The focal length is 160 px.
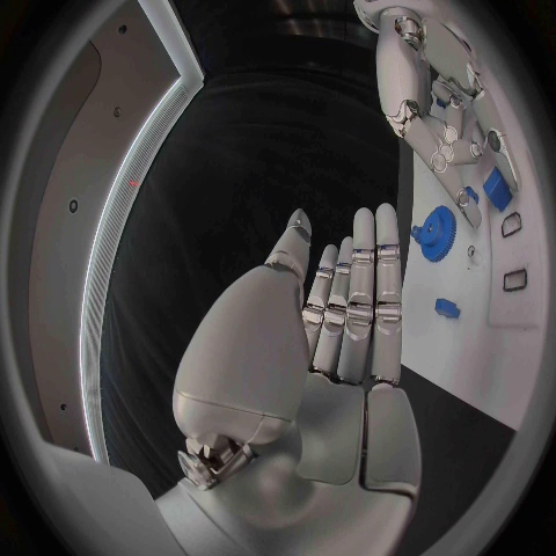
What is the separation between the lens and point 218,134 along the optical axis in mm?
737

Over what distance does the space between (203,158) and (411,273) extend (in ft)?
3.232

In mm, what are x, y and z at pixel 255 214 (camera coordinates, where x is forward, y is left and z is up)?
(629, 103, 213)

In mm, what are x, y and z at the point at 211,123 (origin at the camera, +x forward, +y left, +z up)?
(768, 441, 800)

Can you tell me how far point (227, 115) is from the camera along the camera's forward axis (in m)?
0.755

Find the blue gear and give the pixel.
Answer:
[438, 232]

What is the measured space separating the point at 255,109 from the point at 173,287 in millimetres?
912

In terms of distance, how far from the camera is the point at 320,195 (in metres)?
0.601

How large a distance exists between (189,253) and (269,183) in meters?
0.436

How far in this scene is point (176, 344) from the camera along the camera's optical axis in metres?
0.594

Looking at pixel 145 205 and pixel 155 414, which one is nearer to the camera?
pixel 155 414

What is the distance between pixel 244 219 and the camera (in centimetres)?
63.3

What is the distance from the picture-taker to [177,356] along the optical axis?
586mm

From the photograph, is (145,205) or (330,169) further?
(145,205)

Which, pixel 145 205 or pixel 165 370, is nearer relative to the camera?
pixel 165 370

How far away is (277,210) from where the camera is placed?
0.618m

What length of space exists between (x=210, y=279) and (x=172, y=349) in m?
0.323

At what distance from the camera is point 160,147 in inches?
33.15
